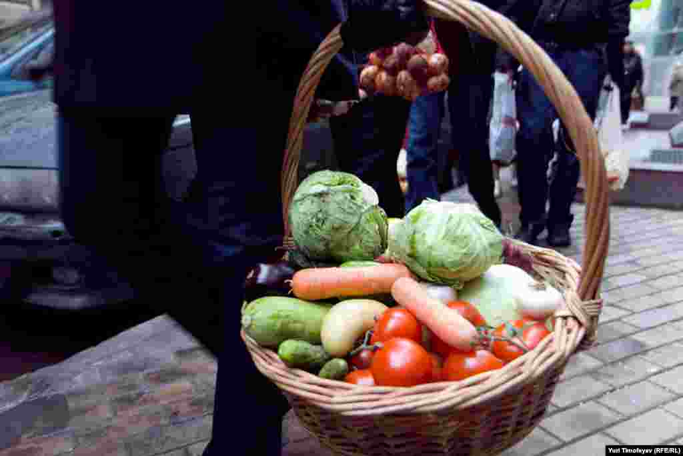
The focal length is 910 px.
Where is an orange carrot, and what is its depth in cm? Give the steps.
Location: (346, 281)
Opposite edges: (291, 287), (410, 275)
Size in the image = √((410 − 291)² + (287 − 275)²) = 120 px
Physical size ≈ 18.8 cm
Depth = focal length × physical size ÷ size in the image = 910 × 18.8 ÷ 120 = 142.6 cm
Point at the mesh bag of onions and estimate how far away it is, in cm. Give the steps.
Location: (405, 73)
Opposite edges: (361, 73), (447, 72)
Size in the image = √((447 − 361)² + (73 − 72)²) = 86 px
Physical size ≈ 21.7 cm
Depth = focal length × physical size ÷ size in the image = 910 × 21.7 ÷ 86 = 229.6 cm
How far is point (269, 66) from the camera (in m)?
1.49
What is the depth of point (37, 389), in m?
1.99
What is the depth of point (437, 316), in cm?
133.2
